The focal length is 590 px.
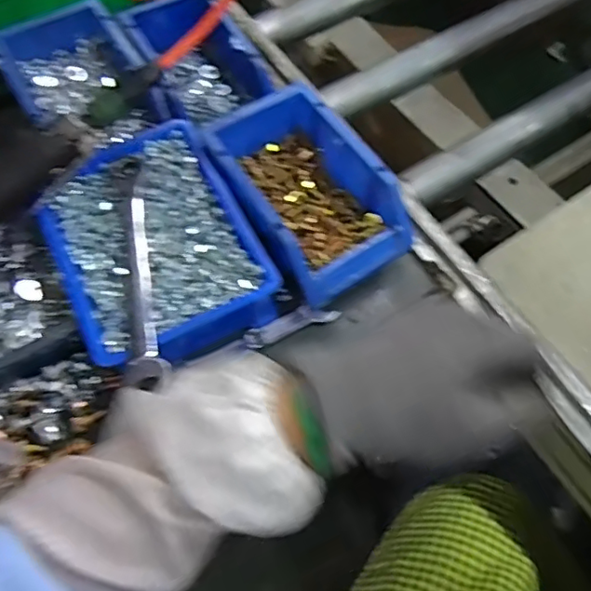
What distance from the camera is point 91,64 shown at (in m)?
0.599

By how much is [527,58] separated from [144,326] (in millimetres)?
1617

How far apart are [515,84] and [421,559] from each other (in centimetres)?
150.6

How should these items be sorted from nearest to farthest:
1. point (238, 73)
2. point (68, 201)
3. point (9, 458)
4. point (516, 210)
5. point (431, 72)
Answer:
point (9, 458) → point (68, 201) → point (238, 73) → point (431, 72) → point (516, 210)

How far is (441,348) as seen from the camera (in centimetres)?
28.5

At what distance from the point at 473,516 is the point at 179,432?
0.436m

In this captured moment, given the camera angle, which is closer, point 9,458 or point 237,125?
point 9,458

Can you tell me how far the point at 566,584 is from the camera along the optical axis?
63.9cm

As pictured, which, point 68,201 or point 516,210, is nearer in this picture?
point 68,201

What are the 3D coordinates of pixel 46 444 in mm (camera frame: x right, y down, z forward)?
(-188, 112, 462)

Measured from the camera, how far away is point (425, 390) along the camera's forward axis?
0.276 metres

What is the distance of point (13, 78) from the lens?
545mm

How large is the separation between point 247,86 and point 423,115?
419 millimetres

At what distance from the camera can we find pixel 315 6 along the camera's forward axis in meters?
0.732

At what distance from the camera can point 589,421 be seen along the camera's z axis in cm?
48.6

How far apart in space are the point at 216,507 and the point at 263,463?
28 millimetres

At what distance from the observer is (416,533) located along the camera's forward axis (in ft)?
1.964

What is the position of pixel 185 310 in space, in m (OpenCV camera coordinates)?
(-0.085, 0.011, 0.464)

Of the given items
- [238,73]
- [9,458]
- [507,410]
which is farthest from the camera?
[238,73]

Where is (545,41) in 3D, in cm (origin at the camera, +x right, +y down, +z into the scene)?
(72.7, -73.8, 166.6)

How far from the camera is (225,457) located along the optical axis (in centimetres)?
25.8

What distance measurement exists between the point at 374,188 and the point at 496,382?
24.8 cm

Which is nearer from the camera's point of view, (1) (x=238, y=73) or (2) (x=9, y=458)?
(2) (x=9, y=458)
